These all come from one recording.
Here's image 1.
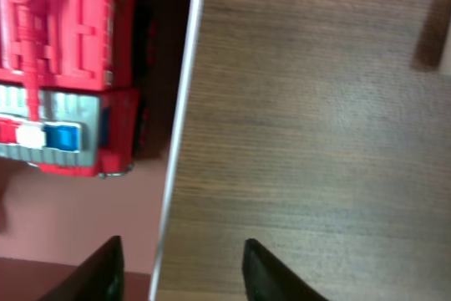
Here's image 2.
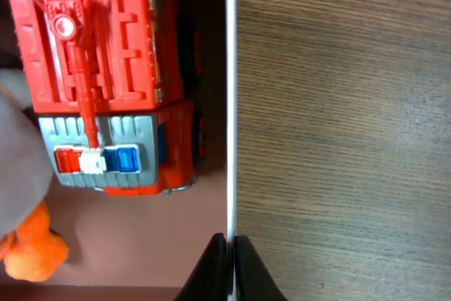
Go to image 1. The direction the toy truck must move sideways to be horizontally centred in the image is right.
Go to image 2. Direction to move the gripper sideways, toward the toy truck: left.
